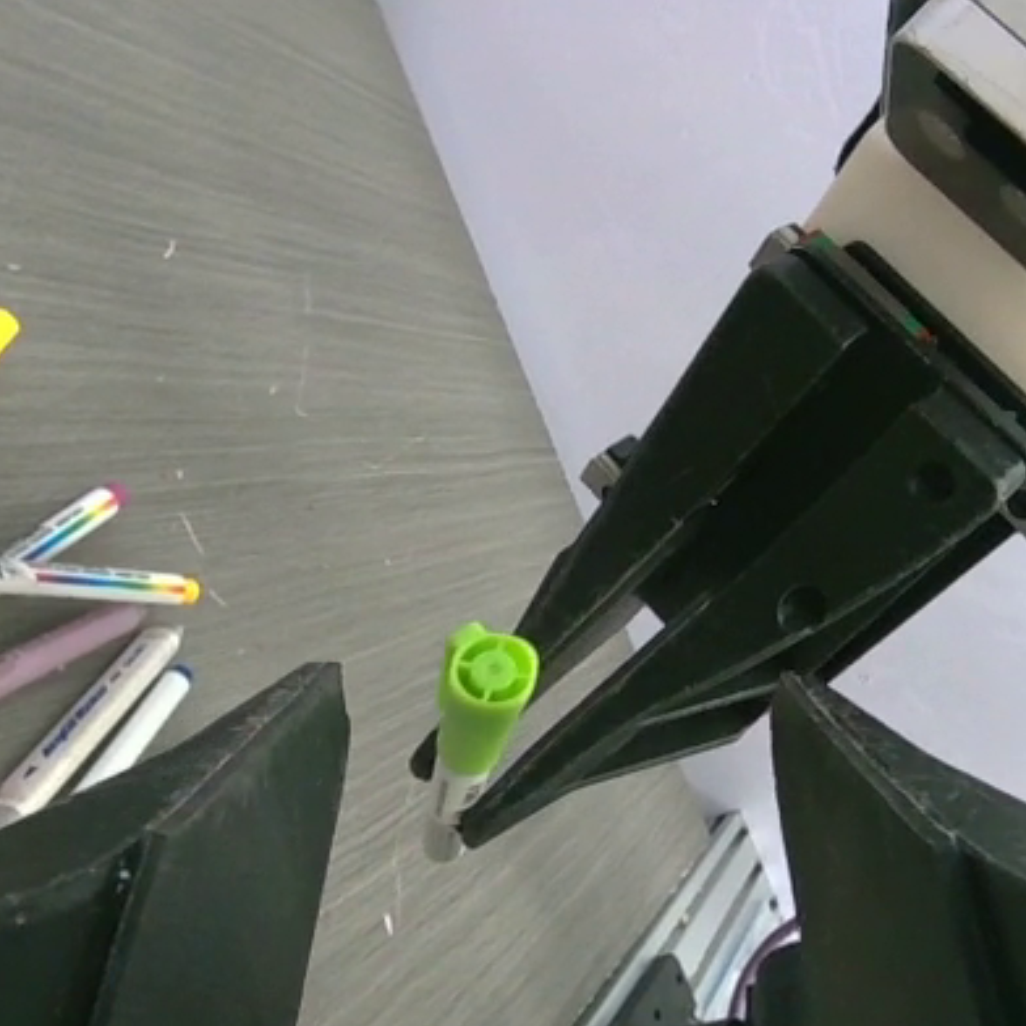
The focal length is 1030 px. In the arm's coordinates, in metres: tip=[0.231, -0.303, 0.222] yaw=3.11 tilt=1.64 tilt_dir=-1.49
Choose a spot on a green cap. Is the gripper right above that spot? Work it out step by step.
Green cap: at (493, 666)
Going straight down, the gripper lands at: (477, 726)
Error right in the picture ≈ -0.013 m
Error up in the picture ≈ -0.003 m
Picture right, in the arm's axes = (cos(yaw), sin(yaw)) = (cos(3.11), sin(3.11)) = (-1.000, 0.032)
Picture up, in the arm's axes = (-sin(yaw), cos(yaw)) = (-0.032, -1.000)
Move = error right × picture right + error up × picture up = -0.013 × (-1.000, 0.032) + (-0.003) × (-0.032, -1.000) = (0.013, 0.003) m
Goal = tip + move = (0.231, -0.303) + (0.013, 0.003) = (0.244, -0.300) m
Length of the move = √(0.013² + 0.003²) = 0.013 m
Lined up (within 0.02 m)? 0.013 < 0.02, so yes
